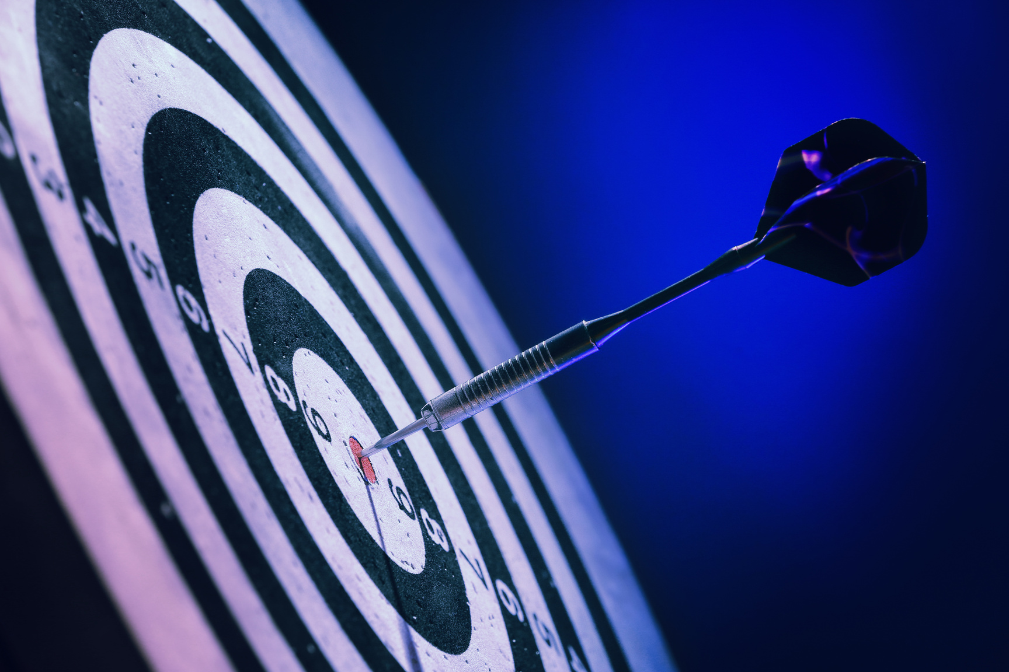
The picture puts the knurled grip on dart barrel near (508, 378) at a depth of sixteen centimetres.
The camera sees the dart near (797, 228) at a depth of fifteen centimetres.
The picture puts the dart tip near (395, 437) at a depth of seventeen centimetres.
